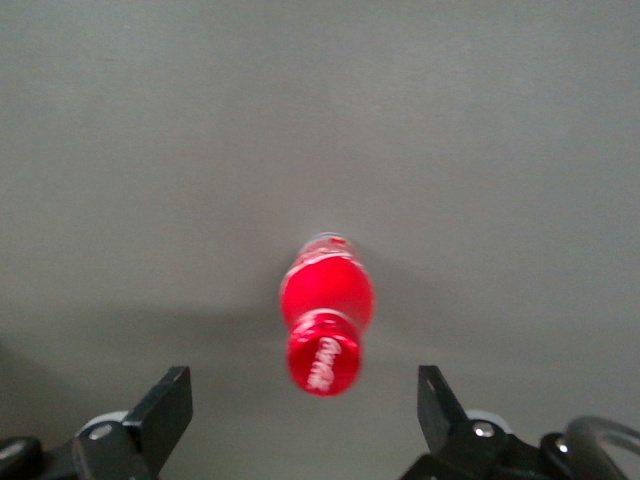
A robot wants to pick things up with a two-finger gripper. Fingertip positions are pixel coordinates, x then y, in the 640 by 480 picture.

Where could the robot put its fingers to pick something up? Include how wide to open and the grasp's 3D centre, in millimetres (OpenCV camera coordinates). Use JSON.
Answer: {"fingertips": [[248, 319], [407, 332]], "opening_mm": 68, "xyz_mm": [2, 37, 165]}

